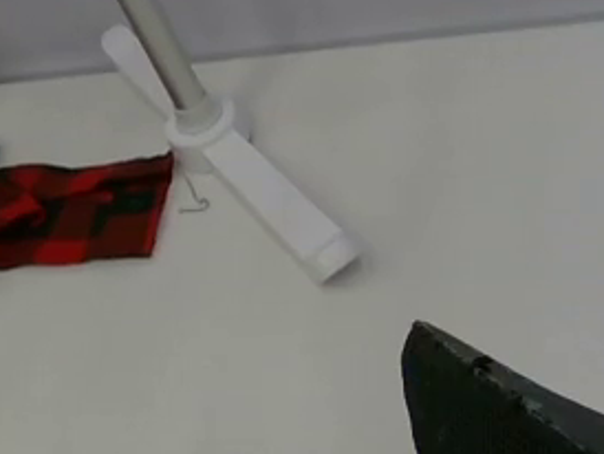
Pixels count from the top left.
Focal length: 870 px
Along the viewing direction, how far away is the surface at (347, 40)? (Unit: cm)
72.9 cm
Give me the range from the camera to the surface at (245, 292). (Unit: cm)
53.4 cm
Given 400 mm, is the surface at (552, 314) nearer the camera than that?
No
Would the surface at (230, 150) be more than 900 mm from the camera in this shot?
No
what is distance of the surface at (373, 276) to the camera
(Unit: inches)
20.4 in
